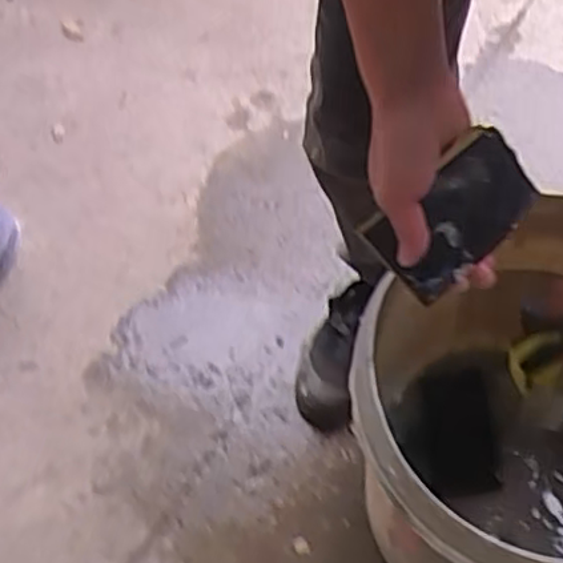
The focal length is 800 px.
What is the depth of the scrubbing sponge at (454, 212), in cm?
54.2
